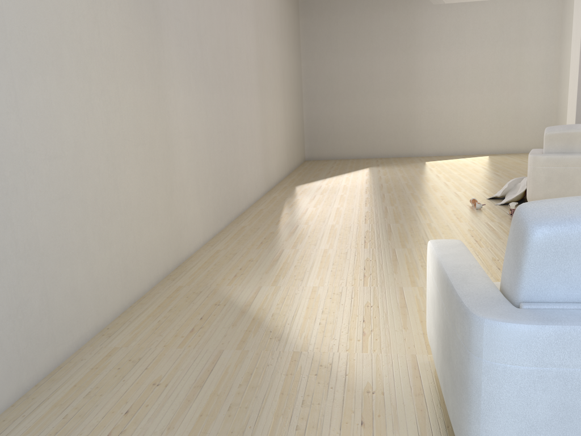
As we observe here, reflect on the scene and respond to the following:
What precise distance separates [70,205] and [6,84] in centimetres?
64

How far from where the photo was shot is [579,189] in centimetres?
480

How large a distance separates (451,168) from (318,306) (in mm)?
6746

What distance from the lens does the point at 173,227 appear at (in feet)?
12.2

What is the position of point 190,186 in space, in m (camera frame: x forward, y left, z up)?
(4.10, 0.82, 0.26)

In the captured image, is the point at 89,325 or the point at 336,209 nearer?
the point at 89,325

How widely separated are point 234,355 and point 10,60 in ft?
5.21

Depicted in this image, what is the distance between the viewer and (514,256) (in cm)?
136

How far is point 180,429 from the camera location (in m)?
1.82

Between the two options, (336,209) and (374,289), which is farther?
(336,209)

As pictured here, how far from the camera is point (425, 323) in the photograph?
2.61 metres

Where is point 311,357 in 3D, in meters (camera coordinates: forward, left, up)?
(2.30, -0.09, -0.64)

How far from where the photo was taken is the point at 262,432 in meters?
1.78

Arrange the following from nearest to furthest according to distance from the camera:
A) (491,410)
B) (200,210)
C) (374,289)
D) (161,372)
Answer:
(491,410) → (161,372) → (374,289) → (200,210)

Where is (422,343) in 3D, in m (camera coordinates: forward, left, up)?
(2.38, -0.63, -0.59)

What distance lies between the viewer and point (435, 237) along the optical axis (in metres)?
4.31

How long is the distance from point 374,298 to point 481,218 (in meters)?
2.43

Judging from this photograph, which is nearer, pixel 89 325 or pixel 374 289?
pixel 89 325

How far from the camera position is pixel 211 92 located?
471 cm

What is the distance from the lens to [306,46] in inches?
438

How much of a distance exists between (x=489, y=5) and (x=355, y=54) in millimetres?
2894

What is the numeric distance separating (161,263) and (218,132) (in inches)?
70.8

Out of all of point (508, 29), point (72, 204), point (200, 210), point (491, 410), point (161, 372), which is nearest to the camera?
point (491, 410)
